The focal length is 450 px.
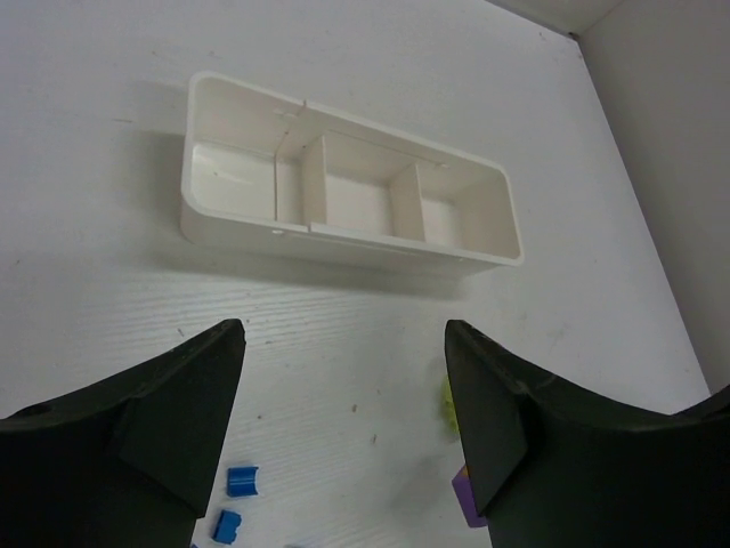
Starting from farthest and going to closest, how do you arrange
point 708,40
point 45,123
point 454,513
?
1. point 708,40
2. point 454,513
3. point 45,123

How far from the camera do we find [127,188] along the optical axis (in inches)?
11.14

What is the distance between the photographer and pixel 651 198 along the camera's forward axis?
0.694 metres

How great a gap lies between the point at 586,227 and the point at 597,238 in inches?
0.89

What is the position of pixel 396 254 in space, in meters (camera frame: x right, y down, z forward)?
(0.021, -0.019, 0.327)

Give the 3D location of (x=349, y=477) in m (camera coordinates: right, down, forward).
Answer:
(-0.012, 0.135, 0.304)

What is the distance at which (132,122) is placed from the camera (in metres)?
0.298

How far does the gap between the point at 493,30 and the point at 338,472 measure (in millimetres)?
590

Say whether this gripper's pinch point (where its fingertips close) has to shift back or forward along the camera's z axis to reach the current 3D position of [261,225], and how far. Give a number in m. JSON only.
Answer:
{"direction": "forward", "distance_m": 0.110}

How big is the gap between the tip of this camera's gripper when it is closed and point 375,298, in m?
0.212

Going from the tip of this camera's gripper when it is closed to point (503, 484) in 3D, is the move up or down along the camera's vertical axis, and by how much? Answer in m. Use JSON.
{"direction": "down", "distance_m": 0.026}

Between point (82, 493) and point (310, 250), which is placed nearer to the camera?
point (82, 493)

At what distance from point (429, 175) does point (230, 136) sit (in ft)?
0.554

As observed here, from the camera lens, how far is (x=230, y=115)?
300 millimetres

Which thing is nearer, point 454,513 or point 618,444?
point 618,444

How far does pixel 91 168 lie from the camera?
27.5cm

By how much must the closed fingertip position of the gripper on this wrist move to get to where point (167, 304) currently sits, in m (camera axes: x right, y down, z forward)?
(-0.118, -0.001, 0.126)

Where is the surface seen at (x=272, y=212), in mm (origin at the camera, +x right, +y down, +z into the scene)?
(-71, -50, 331)

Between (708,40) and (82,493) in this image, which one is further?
(708,40)

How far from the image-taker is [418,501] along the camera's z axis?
0.326 metres

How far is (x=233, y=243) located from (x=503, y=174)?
0.247 m

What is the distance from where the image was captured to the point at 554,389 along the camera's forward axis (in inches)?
3.43

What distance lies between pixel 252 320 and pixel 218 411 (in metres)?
0.182

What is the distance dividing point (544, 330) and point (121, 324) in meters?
0.388

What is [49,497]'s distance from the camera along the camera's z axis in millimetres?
60

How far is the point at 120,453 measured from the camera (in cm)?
7.4

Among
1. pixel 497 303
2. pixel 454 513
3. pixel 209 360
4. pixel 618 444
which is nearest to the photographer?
pixel 618 444
